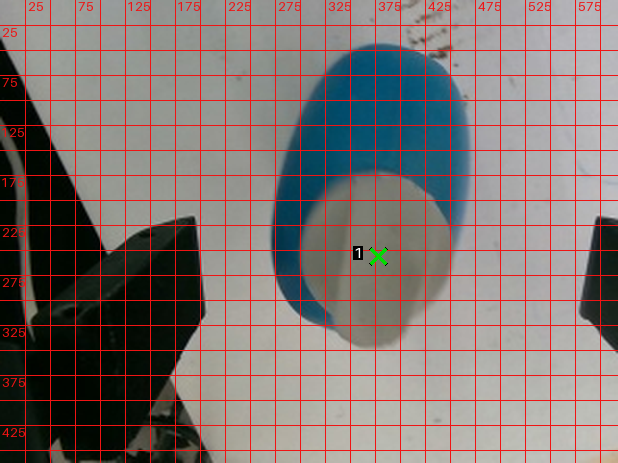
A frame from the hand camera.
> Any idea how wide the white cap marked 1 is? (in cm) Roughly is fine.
3 centimeters.
